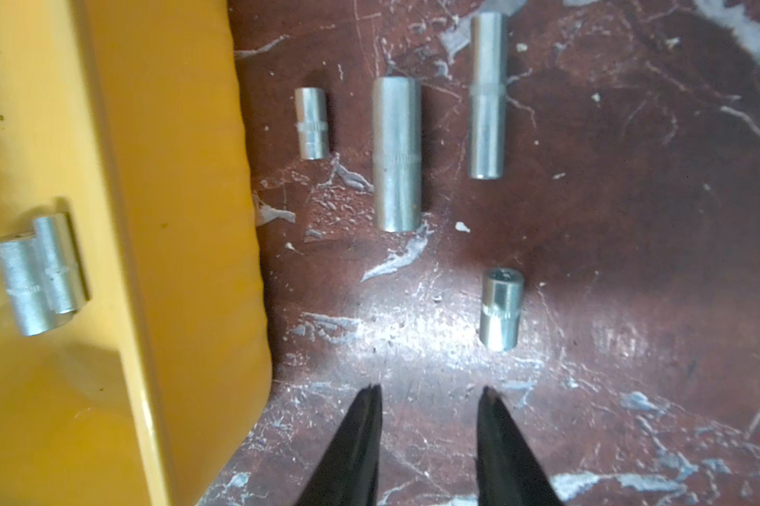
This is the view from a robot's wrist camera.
<question>In this picture, the short socket at pixel (501, 279) is left of the gripper or right?</question>
<answer>right</answer>
<question>What is the remaining forward travel for the fingers to reach the short socket at pixel (501, 279) in m? Just the number.</question>
<answer>0.035</answer>
<question>Find how much the short socket at pixel (501, 279) is above or below the end effector axis, per the wrist camera. (in m)</question>
<answer>up 0.013</answer>
